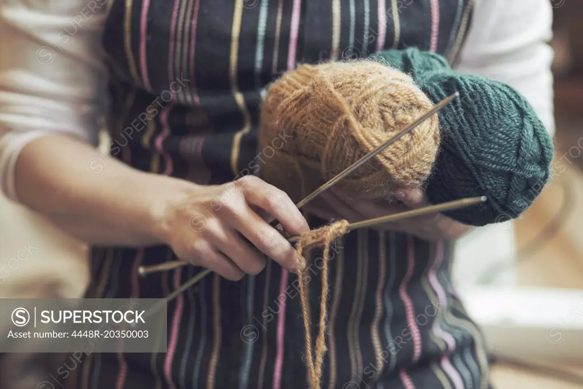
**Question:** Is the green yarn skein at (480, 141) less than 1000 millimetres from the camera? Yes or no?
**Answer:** yes

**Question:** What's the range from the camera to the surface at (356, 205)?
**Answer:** about 55.1 centimetres

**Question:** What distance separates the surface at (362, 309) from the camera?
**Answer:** about 67.6 centimetres

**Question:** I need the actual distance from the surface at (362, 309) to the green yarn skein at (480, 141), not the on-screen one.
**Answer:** about 24.2 centimetres

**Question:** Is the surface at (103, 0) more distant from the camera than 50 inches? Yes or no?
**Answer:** no

